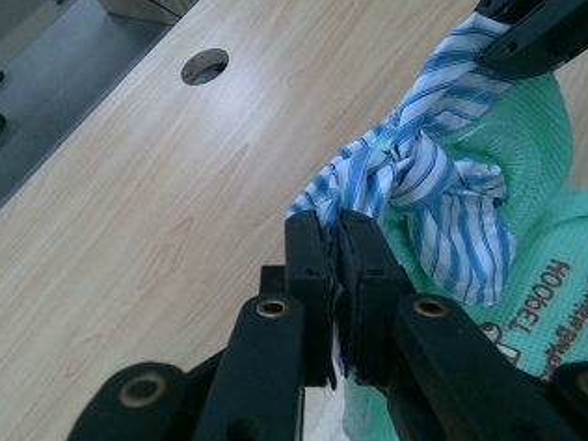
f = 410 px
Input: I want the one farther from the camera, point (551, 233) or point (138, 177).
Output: point (138, 177)
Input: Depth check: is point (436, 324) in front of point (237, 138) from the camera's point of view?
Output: yes
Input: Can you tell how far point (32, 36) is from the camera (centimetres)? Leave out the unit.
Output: 108.0
